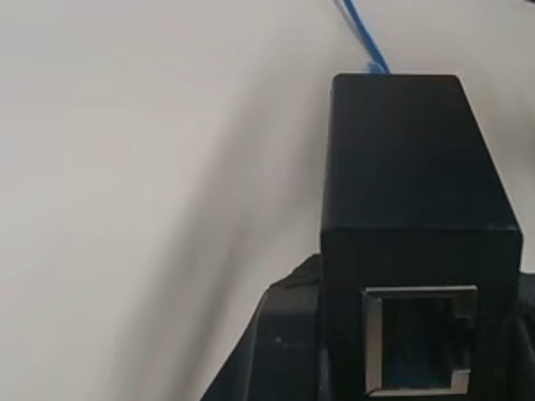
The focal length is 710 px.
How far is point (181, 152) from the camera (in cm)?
28.6
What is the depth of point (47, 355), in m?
0.193
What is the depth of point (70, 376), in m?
0.190
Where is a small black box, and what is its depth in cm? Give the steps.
Location: (419, 221)
Edges: (325, 334), (509, 334)
Span in the image = 509 - 325 = 184 px
True span ≈ 1.9 cm
Depth = focal length · true span / span in the image = 710 · 1.9 / 184 = 7.3 cm
